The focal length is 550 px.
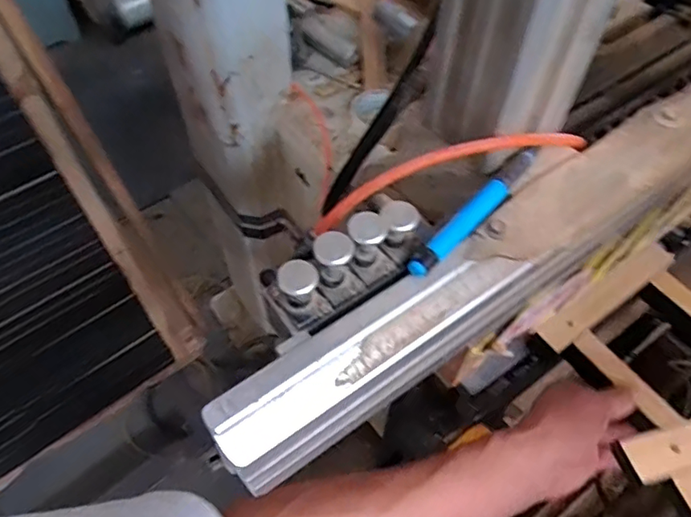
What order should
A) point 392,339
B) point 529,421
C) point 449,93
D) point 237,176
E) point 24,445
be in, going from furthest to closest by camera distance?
point 237,176 → point 24,445 → point 529,421 → point 449,93 → point 392,339

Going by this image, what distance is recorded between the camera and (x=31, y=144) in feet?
1.472

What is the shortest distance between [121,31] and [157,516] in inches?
100.54

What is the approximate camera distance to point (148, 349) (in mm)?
777

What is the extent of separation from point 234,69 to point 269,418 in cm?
63.6

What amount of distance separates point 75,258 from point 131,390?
339 mm

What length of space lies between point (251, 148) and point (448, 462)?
67.1cm

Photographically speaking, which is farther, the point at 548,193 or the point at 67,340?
the point at 67,340

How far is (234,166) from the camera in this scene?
98.3 centimetres

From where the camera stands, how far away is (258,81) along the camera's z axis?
799 millimetres

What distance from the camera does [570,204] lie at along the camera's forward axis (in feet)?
1.017

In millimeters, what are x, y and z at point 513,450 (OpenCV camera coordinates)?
(127, 145, 412)

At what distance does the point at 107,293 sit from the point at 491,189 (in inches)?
19.57

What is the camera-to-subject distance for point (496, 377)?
0.516 meters

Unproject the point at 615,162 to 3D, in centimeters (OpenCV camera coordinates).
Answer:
(16.2, -5.8, 32.9)

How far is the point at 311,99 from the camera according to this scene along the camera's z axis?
0.851m

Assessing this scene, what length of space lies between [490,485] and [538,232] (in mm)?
211

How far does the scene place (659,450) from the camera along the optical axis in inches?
13.79

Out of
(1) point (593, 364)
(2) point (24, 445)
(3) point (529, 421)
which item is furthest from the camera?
(2) point (24, 445)

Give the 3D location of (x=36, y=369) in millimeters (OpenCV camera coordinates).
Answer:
(-374, 135, 661)

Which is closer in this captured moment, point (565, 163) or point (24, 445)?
point (565, 163)

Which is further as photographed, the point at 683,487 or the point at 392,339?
the point at 683,487

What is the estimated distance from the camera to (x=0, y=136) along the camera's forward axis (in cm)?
42.4
